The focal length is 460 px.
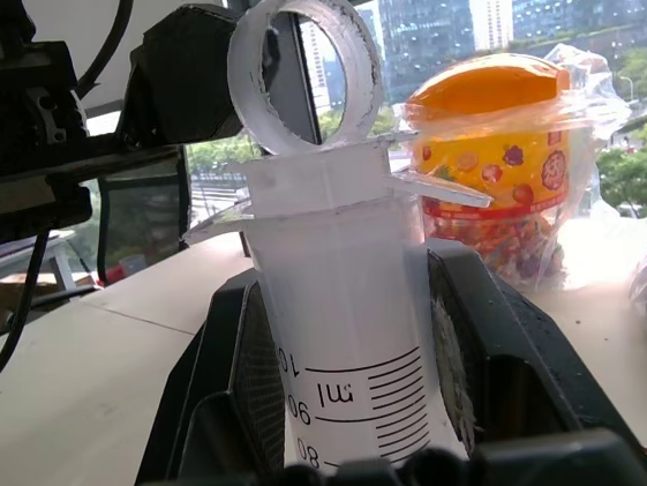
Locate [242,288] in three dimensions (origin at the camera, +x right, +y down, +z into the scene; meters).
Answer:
(-0.017, 0.009, 0.092)

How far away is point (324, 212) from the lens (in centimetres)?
8.0

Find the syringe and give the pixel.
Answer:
(341,327)

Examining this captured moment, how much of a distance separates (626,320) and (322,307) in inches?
14.77

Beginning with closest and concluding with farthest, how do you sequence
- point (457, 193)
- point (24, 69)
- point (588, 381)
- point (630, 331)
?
point (588, 381) < point (457, 193) < point (24, 69) < point (630, 331)

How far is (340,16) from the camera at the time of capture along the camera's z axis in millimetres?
80

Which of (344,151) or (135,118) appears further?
(135,118)

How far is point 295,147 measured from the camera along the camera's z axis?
85mm

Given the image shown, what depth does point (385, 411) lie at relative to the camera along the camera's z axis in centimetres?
8.9

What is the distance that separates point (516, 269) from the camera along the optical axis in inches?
16.92

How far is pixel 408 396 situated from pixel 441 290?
0.91 inches

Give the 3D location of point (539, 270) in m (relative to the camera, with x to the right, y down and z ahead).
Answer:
(0.200, 0.026, 0.432)

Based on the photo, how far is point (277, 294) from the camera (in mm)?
88

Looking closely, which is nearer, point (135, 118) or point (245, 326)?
point (245, 326)

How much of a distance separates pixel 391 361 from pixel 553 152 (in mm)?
363

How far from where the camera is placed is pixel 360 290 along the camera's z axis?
0.273 feet

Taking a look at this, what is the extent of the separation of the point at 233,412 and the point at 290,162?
1.69 inches

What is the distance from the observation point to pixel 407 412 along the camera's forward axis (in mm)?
91
